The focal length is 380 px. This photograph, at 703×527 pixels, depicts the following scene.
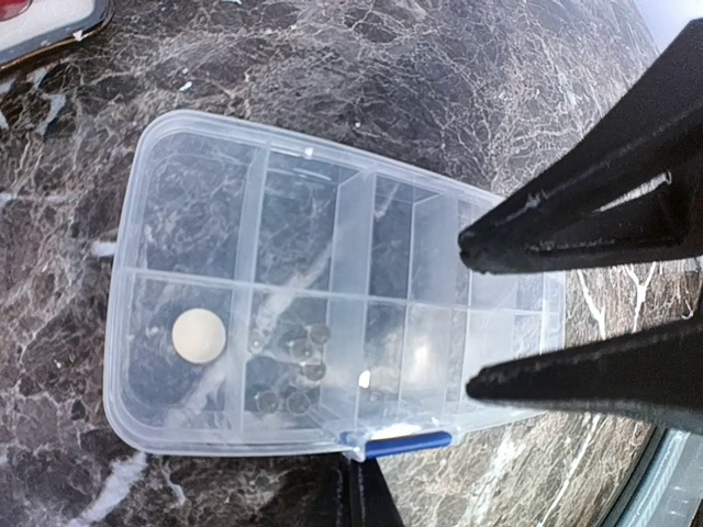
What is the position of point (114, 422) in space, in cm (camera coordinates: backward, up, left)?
(-7.2, -3.7, 5.3)

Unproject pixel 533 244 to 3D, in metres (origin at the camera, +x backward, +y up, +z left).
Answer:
(-0.073, 0.004, -0.041)

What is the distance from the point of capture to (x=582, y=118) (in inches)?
6.81

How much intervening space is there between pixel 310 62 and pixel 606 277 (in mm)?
178

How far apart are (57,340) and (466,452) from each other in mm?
128

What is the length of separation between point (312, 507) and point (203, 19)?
0.415ft

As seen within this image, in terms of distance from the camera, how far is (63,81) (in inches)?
2.77

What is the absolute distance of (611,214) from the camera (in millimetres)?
82

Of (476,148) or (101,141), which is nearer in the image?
(101,141)

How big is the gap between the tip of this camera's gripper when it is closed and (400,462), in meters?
0.020

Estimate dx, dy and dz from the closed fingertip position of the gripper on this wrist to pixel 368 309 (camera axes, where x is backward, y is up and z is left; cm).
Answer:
(-1.1, 4.2, -0.5)

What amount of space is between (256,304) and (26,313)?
57mm

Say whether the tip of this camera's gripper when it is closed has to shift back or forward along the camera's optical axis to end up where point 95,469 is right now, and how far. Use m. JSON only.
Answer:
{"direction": "back", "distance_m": 0.024}

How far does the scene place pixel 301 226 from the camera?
3.80 inches

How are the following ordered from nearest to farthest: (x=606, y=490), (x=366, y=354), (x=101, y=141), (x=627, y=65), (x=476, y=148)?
(x=101, y=141), (x=366, y=354), (x=476, y=148), (x=606, y=490), (x=627, y=65)

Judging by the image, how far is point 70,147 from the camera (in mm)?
72

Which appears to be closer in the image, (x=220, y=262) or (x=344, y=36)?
(x=220, y=262)

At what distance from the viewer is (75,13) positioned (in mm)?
57

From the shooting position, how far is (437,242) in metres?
0.115

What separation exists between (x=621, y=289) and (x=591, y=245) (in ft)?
0.455

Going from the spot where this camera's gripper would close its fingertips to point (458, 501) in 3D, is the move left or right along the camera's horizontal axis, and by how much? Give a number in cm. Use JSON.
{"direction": "right", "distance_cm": 4.0}

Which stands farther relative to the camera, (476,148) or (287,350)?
(476,148)

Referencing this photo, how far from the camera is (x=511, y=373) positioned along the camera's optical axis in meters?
0.063

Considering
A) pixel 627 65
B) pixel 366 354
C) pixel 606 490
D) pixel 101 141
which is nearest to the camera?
pixel 101 141

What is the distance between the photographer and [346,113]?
0.105 m

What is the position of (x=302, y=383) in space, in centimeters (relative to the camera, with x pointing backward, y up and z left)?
(-9.3, -3.0, 1.0)
